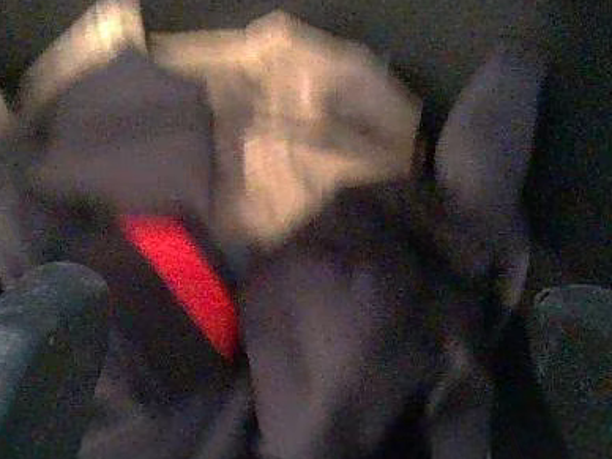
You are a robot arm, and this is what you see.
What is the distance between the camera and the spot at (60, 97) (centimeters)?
21.7 cm.

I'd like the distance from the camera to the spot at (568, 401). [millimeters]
92 mm.

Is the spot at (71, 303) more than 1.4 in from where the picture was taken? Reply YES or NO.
YES.

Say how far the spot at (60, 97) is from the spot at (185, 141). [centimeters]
5.1 cm.

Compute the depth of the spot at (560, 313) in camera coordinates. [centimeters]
9.4 cm.

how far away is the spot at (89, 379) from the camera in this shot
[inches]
3.4 in.

